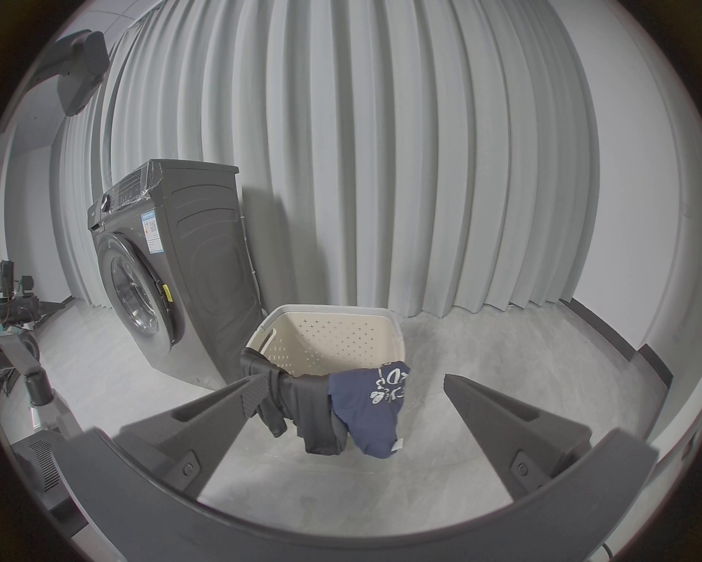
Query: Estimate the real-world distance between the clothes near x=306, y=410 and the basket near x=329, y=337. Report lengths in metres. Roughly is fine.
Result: 0.28
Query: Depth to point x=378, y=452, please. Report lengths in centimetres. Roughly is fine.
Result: 36
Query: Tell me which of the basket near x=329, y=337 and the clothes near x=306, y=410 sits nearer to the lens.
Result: clothes
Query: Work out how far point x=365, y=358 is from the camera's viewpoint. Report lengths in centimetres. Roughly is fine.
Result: 65
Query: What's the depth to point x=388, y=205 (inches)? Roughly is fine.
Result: 33
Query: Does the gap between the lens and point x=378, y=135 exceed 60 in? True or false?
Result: False.
